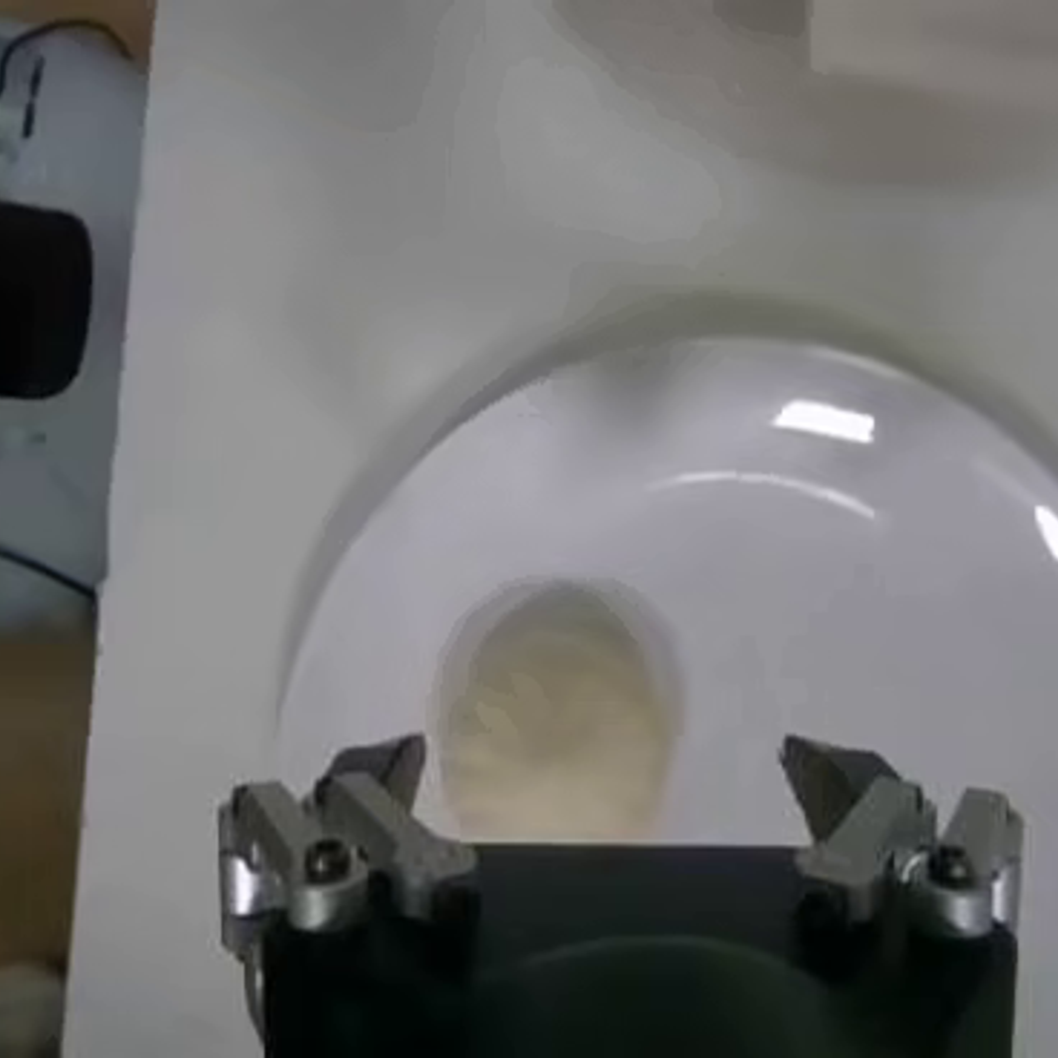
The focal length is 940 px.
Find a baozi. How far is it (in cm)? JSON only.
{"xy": [559, 697], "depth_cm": 33.5}
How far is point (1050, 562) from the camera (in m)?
0.335
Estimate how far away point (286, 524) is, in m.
0.340
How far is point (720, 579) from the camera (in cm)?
34.0
